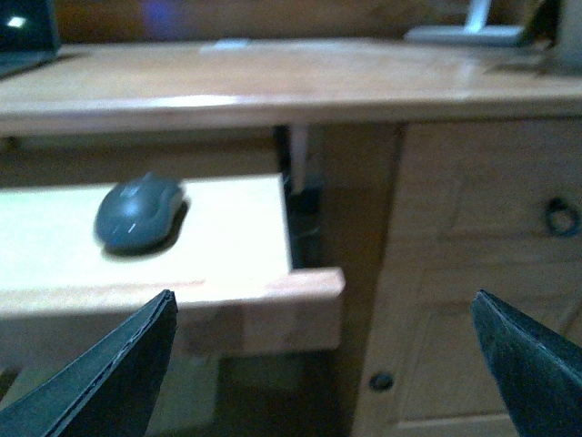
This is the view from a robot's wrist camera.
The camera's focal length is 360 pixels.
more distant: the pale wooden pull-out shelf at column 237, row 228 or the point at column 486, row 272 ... The point at column 486, row 272
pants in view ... False
